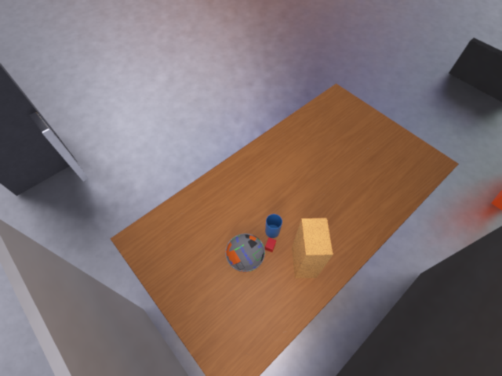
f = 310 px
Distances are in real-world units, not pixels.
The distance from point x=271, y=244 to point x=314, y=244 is 0.22 metres.
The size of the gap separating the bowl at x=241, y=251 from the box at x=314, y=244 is 0.09 metres.
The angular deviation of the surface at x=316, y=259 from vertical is 0 deg.
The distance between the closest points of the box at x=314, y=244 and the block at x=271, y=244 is 0.05 metres.
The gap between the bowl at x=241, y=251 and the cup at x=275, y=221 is 0.04 metres.
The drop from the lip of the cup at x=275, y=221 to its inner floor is 0.08 metres.
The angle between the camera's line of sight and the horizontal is 59 deg.
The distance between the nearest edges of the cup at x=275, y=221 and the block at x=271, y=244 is 0.01 metres.
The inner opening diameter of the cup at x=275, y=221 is 0.05 metres.
